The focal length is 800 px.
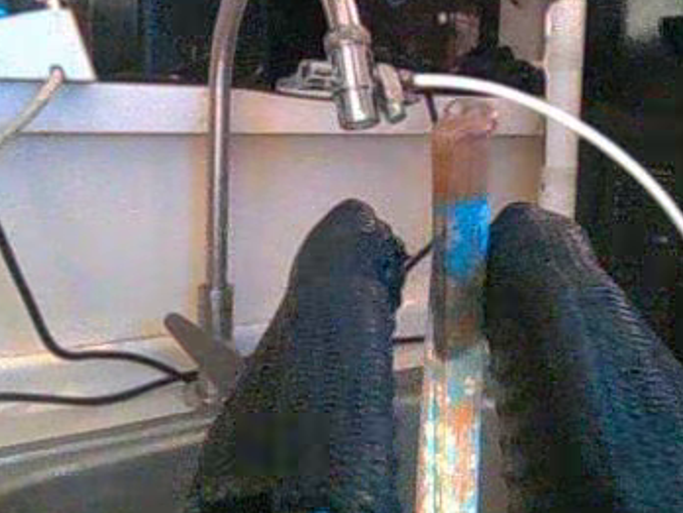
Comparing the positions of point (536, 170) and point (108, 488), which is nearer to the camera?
point (108, 488)

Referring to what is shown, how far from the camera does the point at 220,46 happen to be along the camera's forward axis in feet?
1.77

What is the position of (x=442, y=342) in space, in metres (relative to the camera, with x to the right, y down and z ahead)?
(0.013, 0.011, 0.101)

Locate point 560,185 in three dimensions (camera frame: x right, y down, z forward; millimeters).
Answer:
(193, -62, 690)

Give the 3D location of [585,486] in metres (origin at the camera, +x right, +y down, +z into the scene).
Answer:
(0.019, 0.018, 0.062)

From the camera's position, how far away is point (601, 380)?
0.219ft

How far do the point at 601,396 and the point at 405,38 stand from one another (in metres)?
0.72

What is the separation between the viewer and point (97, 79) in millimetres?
532

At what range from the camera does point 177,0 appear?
0.66 metres

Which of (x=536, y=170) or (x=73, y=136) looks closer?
(x=73, y=136)

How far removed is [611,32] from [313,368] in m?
0.63

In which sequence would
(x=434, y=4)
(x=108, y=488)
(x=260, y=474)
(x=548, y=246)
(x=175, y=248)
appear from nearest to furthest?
(x=260, y=474) → (x=548, y=246) → (x=108, y=488) → (x=175, y=248) → (x=434, y=4)

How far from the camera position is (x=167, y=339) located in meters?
0.64

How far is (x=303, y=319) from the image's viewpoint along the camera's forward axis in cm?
7.8

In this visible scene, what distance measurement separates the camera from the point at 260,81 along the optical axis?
0.67m

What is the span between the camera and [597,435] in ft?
0.21

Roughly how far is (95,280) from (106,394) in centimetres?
8.4

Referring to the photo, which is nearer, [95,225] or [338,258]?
[338,258]

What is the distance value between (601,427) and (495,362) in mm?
23

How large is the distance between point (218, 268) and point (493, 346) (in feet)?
1.66

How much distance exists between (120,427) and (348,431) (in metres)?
0.53

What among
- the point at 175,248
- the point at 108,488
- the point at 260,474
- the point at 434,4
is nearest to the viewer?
the point at 260,474

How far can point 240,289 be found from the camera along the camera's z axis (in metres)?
0.66
